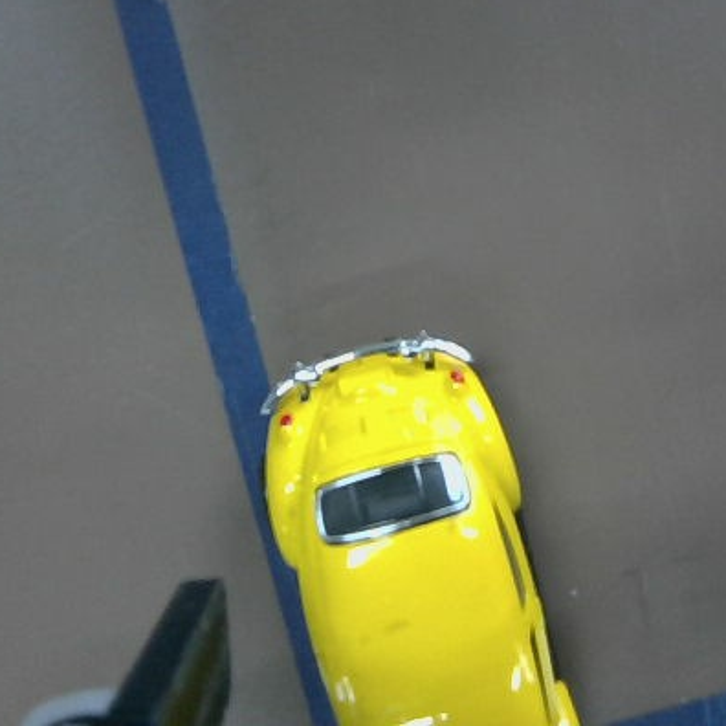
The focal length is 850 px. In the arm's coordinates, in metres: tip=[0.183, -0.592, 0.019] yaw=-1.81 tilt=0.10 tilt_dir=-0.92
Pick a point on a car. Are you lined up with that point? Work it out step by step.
Car: at (391, 483)
Going straight down, the gripper lands at: (480, 593)
Gap right in the image ≈ -0.017 m
Gap up in the image ≈ 0.024 m
Image right, in the arm's axes = (cos(yaw), sin(yaw)) = (cos(-1.81), sin(-1.81)) = (-0.237, -0.972)
Image up, in the arm's axes = (-sin(yaw), cos(yaw)) = (0.972, -0.237)
Move = gap right × image right + gap up × image up = -0.017 × (-0.237, -0.972) + 0.024 × (0.972, -0.237) = (0.027, 0.011) m
Goal = tip + move = (0.183, -0.592) + (0.027, 0.011) = (0.210, -0.581) m
Distance to move = √(0.027² + 0.011²) = 0.029 m
Lined up (within 0.02 m)? 0.029 ≥ 0.02, so no
